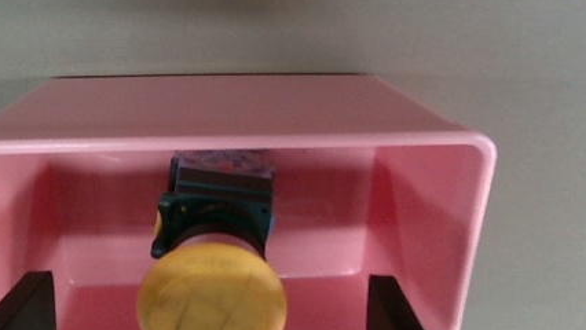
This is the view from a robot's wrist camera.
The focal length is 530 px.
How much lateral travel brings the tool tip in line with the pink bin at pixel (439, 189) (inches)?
right 2.7 in
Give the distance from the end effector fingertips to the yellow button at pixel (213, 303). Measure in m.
about 0.032 m
